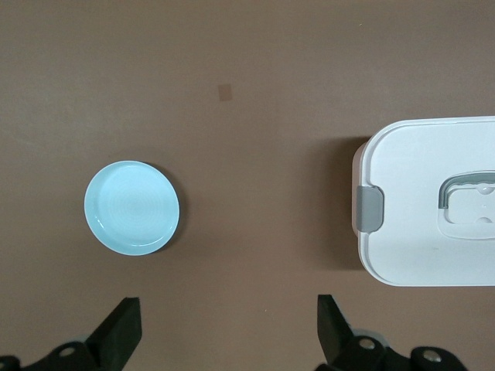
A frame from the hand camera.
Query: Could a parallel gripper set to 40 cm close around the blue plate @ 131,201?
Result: Yep
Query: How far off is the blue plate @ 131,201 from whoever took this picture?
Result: 584 mm
